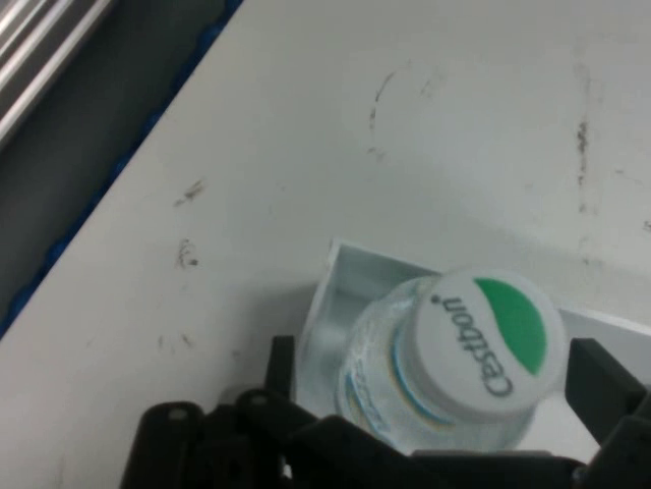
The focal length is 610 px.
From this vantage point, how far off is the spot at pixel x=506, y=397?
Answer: 12.3 cm.
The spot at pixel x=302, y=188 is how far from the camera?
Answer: 34.7 cm.
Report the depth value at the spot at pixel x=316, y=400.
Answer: 30.7 cm.
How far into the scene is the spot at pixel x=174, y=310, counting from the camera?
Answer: 32.4 cm.
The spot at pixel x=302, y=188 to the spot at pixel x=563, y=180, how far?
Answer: 14.6 cm.
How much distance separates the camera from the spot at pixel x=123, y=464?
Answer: 30.0 cm.
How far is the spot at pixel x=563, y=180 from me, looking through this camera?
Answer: 34.8 cm.
